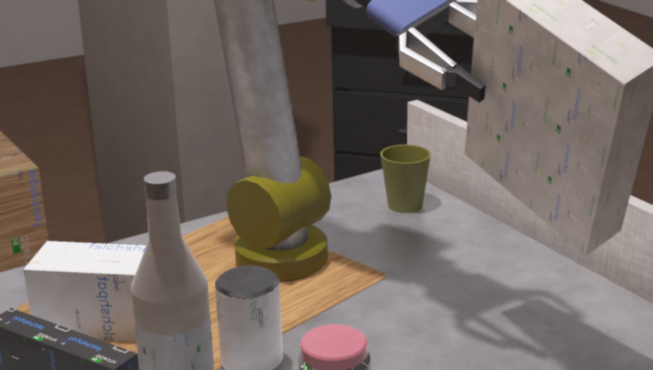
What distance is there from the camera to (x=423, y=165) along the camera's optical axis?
1.64 metres

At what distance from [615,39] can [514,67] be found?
0.12m

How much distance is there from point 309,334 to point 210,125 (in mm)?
1482

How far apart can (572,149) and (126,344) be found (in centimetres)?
58.7

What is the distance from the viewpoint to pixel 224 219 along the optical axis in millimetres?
1668

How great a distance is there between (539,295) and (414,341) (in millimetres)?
200

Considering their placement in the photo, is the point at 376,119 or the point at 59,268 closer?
the point at 59,268

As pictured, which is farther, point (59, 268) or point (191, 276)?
point (59, 268)

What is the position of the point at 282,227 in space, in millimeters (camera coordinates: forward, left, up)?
(1440, 58, -55)

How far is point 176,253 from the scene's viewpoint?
106.6cm

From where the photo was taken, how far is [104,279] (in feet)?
4.33

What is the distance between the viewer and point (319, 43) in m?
4.94

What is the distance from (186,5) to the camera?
239.3 centimetres

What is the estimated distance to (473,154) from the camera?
4.267 ft

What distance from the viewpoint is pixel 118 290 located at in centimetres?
132.4

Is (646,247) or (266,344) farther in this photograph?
(646,247)

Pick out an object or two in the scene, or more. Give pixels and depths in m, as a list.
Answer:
- can (249, 318): 1.239 m
- bottle (169, 290): 1.063 m

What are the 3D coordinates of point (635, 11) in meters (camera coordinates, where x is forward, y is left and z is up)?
(5.306, -1.486, 0.831)
